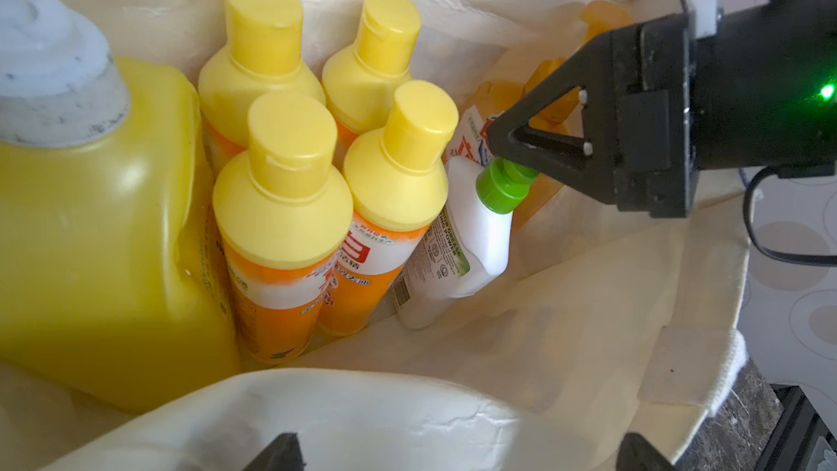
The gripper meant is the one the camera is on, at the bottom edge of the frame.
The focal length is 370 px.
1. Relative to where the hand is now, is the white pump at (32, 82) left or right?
left
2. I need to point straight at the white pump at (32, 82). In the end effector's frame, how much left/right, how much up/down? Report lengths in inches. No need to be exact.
left by 4 in, up by 3 in
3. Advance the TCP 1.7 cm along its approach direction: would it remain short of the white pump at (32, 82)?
yes
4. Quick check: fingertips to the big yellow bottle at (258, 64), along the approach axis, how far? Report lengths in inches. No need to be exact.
4 in
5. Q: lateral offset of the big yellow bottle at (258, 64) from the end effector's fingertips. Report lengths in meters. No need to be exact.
left by 0.08 m
